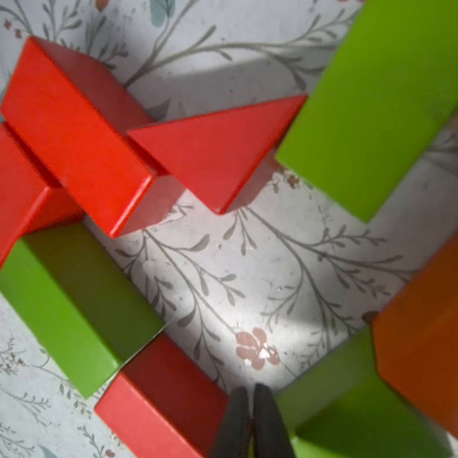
Physically, the green brick seen at column 88, row 315 is about 6.0 cm in length.
